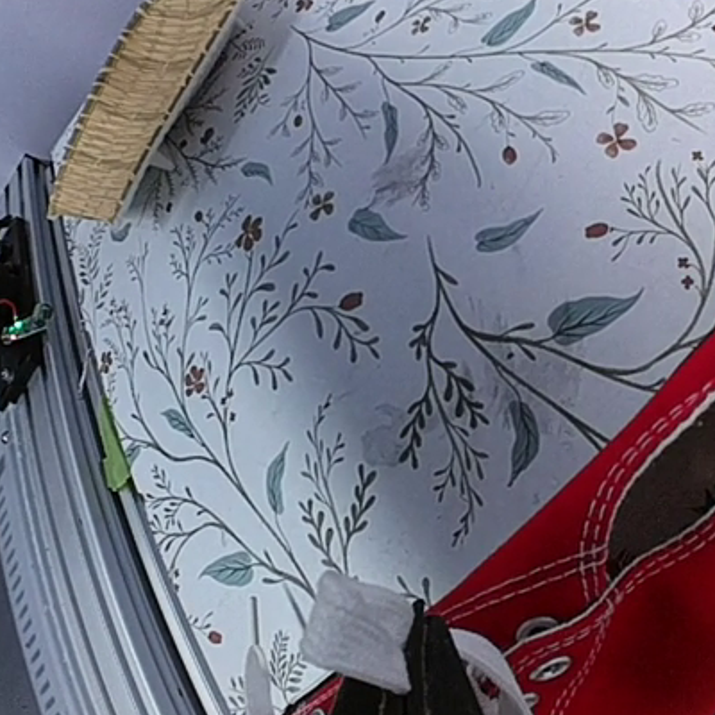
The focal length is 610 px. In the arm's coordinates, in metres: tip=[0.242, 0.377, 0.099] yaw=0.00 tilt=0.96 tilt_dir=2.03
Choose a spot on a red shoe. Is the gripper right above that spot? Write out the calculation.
Red shoe: at (635, 603)
Spot straight below the gripper: (489, 618)
Error right in the picture ≈ 0.029 m
Error up in the picture ≈ 0.000 m
Picture right, in the arm's axes = (cos(yaw), sin(yaw)) = (cos(0.00), sin(0.00)) = (1.000, 0.000)
Picture up, in the arm's axes = (-sin(yaw), cos(yaw)) = (0.000, 1.000)
Move = error right × picture right + error up × picture up = 0.029 × (1.000, 0.000) + 0.000 × (0.000, 1.000) = (0.029, 0.000) m
Goal = tip + move = (0.242, 0.377) + (0.029, 0.000) = (0.271, 0.377) m
Distance to move = √(0.029² + 0.000²) = 0.029 m
Lined up (within 0.02 m)? 0.029 ≥ 0.02, so no
